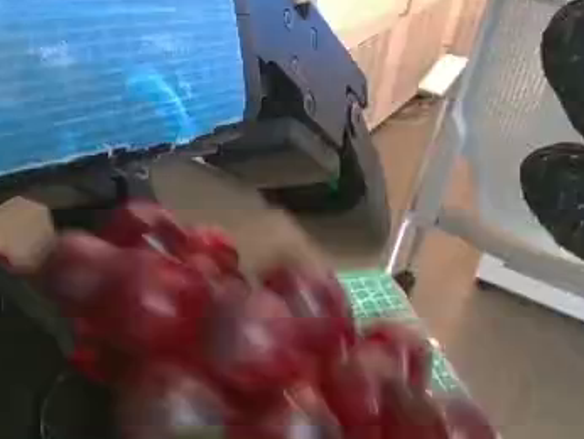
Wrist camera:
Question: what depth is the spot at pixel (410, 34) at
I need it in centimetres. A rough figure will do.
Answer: Roughly 250 cm from the viewpoint.

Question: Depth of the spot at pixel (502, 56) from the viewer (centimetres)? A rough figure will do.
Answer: It's 96 cm away.

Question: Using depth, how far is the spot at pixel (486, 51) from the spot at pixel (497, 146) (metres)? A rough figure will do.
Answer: Roughly 0.15 m in a straight line.

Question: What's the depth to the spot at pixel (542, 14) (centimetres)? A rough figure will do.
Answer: About 91 cm from the camera.

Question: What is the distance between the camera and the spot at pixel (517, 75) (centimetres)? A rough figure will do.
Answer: 97 cm.

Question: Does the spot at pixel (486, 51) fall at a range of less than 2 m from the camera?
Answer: yep

